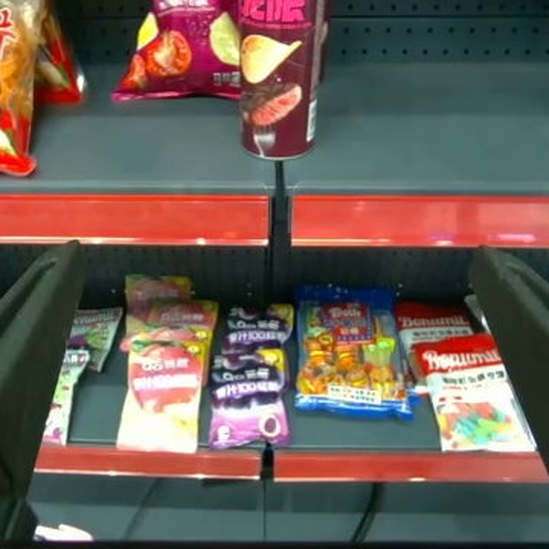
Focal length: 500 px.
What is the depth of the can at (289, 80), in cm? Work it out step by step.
True span ~ 6.4 cm
Edge pixels: (241, 80), (319, 80)
Apparent span = 319 - 241 = 78 px
Depth = focal length * true span / apparent span = 500 * 6.4 / 78 = 41.0 cm
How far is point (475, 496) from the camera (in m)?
1.00
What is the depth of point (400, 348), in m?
0.77
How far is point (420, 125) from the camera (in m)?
0.49
